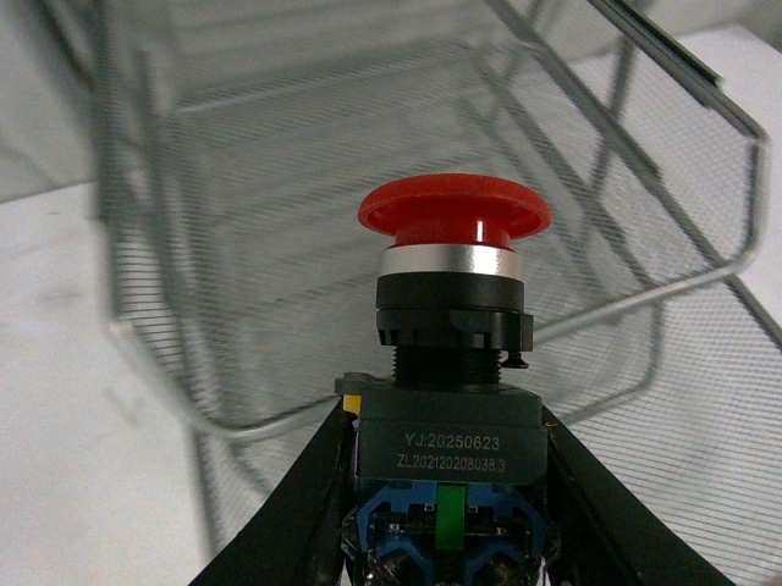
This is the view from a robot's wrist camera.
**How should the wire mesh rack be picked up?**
Grip it by its sturdy metal frame rather than the thin mesh.

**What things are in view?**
A red push button switch with a black body, a dark gripper and a silver wire mesh rack on a white surface.

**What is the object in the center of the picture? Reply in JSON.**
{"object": "red mushroom-head push button switch"}

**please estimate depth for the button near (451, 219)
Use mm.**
~85 mm

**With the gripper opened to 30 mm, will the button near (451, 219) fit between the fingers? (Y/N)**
Y

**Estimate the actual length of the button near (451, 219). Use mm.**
~35 mm

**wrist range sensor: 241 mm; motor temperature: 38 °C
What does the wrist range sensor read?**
241 mm

